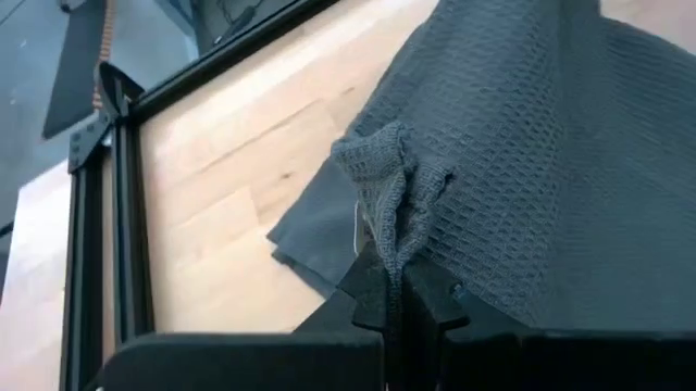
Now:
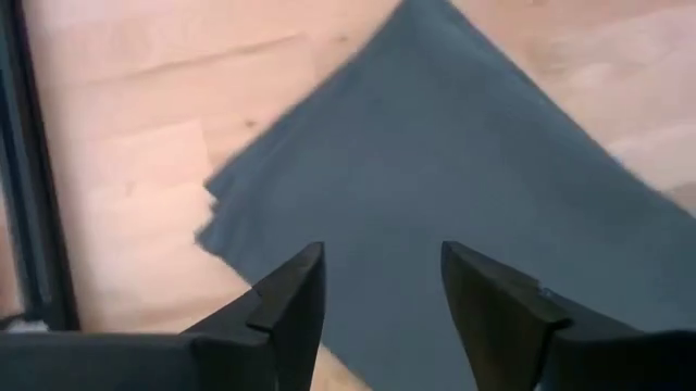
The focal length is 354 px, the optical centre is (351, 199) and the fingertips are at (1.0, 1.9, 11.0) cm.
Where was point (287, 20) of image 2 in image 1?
[305, 93]
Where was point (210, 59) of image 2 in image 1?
[253, 141]
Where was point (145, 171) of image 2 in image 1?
[210, 236]
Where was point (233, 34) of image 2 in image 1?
[267, 118]
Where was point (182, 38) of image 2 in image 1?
[233, 135]
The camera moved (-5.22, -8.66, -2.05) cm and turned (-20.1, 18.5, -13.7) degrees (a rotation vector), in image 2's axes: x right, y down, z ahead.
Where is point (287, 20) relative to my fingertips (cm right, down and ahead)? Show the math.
Match in image 1: (305, 93)
Lens distortion: small
With the camera's turn undone = (305, 93) rotated by (20.1, -18.5, 13.7) degrees = (209, -114)
Parallax in y = -114 − 20 = -134 px
Pixels from centre = -114 − 199 = -313 px
Depth = (focal length × move down − pixels from centre × move ahead) / parallax = (354 × (-8.66) − (-313) × (-2.05)) / (-134) = (-3065.64 − 641.65) / (-134) = -3707.29 / (-134) = 27.7 cm
Right of the camera ≈ -5.0 cm
Down from the camera ≈ -14.2 cm
Offset = (right, down, depth) − fingertips = (-5.0, -14.2, 27.7) − (1.0, 1.9, 11.0) = (-6.0, -16.1, 16.7) cm
Would closing now pinch that exact spot? no
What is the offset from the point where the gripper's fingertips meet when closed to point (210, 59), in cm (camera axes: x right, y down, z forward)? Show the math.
Match in image 1: (253, 141)
Lens distortion: small
With the camera's turn undone = (253, 141) rotated by (20.1, -18.5, 13.7) degrees = (125, -72)
Parallax in y = -72 − 59 = -131 px
Pixels from centre = -72 − 199 = -271 px
Depth = (focal length × move down − pixels from centre × move ahead) / parallax = (354 × (-8.66) − (-271) × (-2.05)) / (-131) = (-3065.64 − 555.55) / (-131) = -3621.19 / (-131) = 27.6 cm
Right of the camera ≈ -11.1 cm
Down from the camera ≈ -11.1 cm
Offset = (right, down, depth) − fingertips = (-11.1, -11.1, 27.6) − (1.0, 1.9, 11.0) = (-12.1, -13.0, 16.6) cm
Would closing now pinch that exact spot? no
